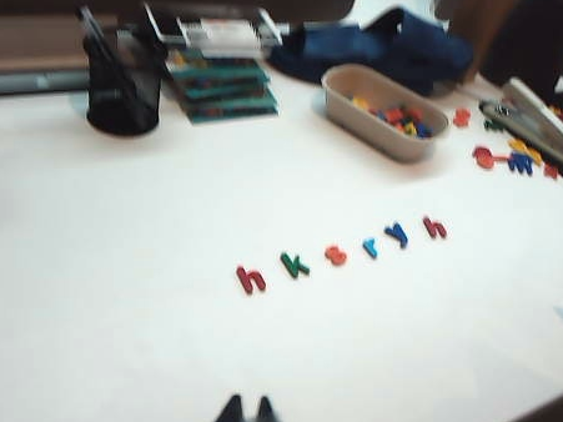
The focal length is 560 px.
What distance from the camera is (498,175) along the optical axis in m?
0.787

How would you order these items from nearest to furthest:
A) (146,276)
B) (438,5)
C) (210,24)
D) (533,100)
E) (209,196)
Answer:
1. (146,276)
2. (209,196)
3. (210,24)
4. (533,100)
5. (438,5)

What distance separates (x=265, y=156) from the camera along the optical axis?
705mm

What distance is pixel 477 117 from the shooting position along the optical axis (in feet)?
2.938

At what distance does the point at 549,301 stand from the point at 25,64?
70.1cm

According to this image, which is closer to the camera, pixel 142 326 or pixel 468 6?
pixel 142 326

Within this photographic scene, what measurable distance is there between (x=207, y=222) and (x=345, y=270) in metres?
0.153

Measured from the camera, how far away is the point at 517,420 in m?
0.505

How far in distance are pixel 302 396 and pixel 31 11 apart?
0.599m

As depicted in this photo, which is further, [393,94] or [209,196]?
[393,94]

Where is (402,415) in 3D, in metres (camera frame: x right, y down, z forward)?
(0.103, 0.173, 0.486)

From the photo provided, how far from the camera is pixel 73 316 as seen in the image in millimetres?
490

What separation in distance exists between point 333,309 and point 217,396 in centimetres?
14.5

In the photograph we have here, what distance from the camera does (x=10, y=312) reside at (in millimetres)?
482

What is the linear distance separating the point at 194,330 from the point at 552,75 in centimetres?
80.1

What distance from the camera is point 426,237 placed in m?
0.657

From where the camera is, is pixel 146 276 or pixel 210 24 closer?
pixel 146 276

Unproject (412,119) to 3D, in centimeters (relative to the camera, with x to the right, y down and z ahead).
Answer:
(18.7, -13.1, 79.8)

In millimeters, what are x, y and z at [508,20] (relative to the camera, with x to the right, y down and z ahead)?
(393, -329, 958)

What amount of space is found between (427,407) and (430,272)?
0.162m

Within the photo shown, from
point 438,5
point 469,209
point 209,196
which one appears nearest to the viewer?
point 209,196

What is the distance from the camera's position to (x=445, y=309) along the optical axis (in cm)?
58.2

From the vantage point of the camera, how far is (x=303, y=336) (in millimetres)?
522
